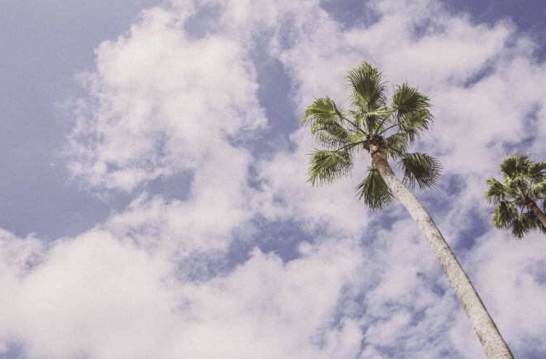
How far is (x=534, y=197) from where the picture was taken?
57.6 ft

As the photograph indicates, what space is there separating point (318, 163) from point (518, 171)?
12584 mm

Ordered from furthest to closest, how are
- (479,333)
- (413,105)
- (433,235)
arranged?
(413,105)
(433,235)
(479,333)

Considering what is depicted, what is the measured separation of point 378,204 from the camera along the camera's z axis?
12.9 metres

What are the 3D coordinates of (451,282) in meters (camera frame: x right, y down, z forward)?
(3.72, 2.11, 7.36)

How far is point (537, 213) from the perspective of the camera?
1730 centimetres

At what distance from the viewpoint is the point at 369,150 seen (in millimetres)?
11179

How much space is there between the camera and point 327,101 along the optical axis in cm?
1173

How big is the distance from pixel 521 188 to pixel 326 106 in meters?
12.7

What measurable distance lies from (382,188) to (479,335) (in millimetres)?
6648

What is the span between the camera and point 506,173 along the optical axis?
18.3 metres

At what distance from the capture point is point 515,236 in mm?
18707

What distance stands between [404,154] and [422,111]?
1489mm

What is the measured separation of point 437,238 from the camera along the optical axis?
8.11m

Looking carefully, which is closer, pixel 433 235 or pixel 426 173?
pixel 433 235

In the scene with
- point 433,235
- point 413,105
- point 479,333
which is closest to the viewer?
point 479,333

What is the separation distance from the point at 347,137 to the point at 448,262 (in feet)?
17.9

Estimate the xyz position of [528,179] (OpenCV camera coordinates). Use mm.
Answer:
(12943, -29, 17797)

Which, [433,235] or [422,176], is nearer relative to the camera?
[433,235]

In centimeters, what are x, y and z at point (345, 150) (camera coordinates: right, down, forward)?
(242, -95, 1189)

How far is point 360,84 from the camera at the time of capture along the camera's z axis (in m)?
11.7

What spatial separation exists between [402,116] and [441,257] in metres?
5.09

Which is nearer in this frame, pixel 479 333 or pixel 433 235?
pixel 479 333
